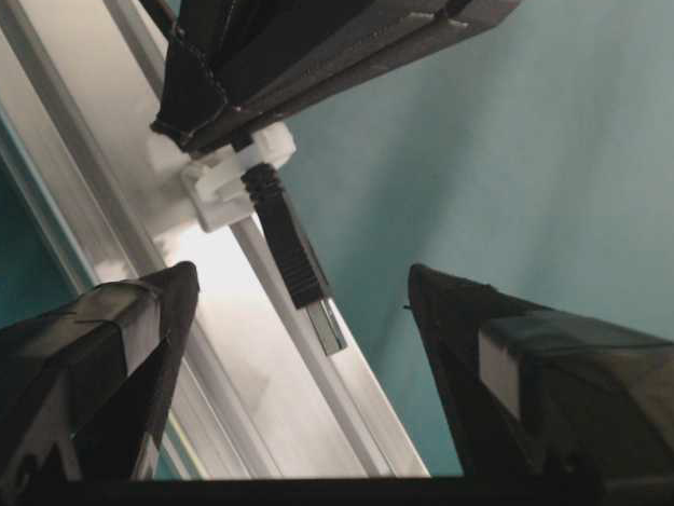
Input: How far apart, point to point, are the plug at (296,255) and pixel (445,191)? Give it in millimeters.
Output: 141 millimetres
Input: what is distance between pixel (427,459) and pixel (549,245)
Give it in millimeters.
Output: 109 millimetres
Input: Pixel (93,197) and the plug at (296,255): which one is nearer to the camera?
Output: The plug at (296,255)
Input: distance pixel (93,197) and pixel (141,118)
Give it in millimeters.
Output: 28 millimetres
